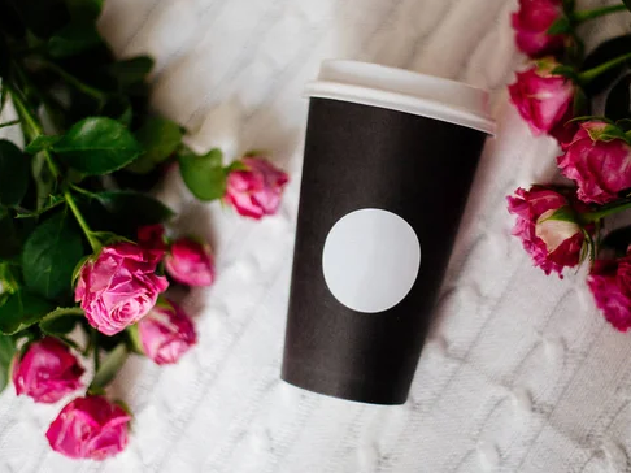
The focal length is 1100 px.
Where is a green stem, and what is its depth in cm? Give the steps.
Pixel: (52, 165)
Endpoints: (12, 87), (98, 250)
Span in pixels = √((98 - 12)² + (250 - 87)²) = 184 px
True span ≈ 8.9 cm
Depth = focal length · true span / span in pixels = 1100 · 8.9 / 184 = 53.2 cm
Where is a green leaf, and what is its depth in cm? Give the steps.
Pixel: (52, 255)
Endpoints: (40, 294), (65, 209)
Span in pixels = √((65 - 40)² + (294 - 209)²) = 89 px
True span ≈ 4.1 cm
Depth = focal length · true span / span in pixels = 1100 · 4.1 / 89 = 50.7 cm
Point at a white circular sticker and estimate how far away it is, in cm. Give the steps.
Pixel: (370, 260)
Endpoints: (358, 311), (382, 209)
Span in pixels = √((382 - 358)² + (311 - 209)²) = 105 px
True span ≈ 4.8 cm
Depth = focal length · true span / span in pixels = 1100 · 4.8 / 105 = 50.3 cm
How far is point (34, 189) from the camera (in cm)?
54.0
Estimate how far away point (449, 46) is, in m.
0.57
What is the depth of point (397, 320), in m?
0.52
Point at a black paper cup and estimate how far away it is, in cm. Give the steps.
Pixel: (375, 225)
Endpoints: (342, 396), (407, 72)
Span in pixels = √((407 - 342)² + (396 - 72)²) = 330 px
True span ≈ 15.2 cm
Depth = focal length · true span / span in pixels = 1100 · 15.2 / 330 = 50.7 cm
